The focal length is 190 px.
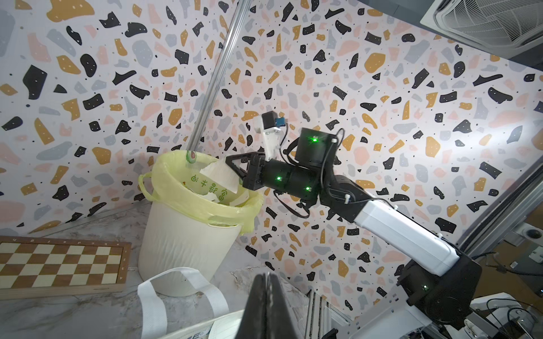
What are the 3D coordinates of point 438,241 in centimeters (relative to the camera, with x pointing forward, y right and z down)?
(33.8, 30.3, 10.8)

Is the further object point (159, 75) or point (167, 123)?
point (167, 123)

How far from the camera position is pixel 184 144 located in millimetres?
812

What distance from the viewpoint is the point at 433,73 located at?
1.915 feet

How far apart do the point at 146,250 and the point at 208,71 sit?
599mm

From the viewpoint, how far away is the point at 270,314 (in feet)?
0.23

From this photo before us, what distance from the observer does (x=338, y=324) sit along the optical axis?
693 millimetres

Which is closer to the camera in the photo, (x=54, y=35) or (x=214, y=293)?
(x=214, y=293)

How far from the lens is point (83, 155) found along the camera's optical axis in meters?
0.49

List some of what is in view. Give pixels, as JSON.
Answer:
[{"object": "white ceiling air vent", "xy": [484, 20]}]

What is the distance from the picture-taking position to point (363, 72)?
2.090 feet

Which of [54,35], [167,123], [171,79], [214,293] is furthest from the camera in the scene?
[167,123]

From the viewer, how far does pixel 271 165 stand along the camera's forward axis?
0.37 meters

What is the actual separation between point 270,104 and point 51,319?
0.76 metres

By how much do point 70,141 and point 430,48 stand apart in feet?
3.33

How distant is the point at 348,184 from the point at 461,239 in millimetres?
561

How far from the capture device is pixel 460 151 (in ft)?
1.90

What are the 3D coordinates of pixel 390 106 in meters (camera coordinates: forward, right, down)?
(0.625, 0.404, -0.215)
